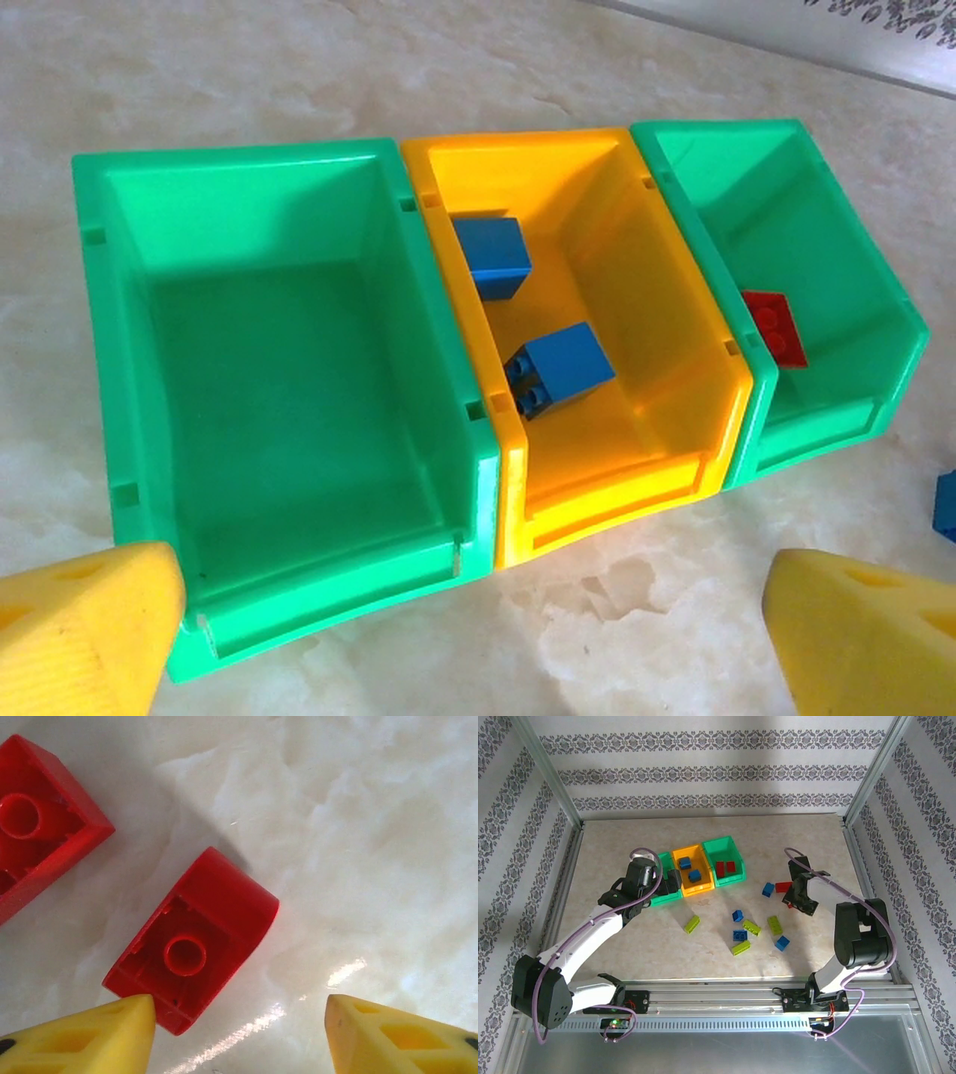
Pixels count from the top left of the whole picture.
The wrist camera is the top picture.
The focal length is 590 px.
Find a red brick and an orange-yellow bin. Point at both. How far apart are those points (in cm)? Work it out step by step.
Red brick: at (774, 325), depth ~ 34.1 cm
Orange-yellow bin: at (523, 144), depth ~ 26.6 cm
Offset across the image ~ 17.2 cm
Depth offset = 34.1 - 26.6 = 7.5 cm
Distance = sqrt(offset across the image**2 + depth offset**2) = sqrt(17.2**2 + 7.5**2) = 18.8 cm
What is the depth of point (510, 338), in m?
0.315
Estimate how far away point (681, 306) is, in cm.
26.8
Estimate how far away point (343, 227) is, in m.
0.275
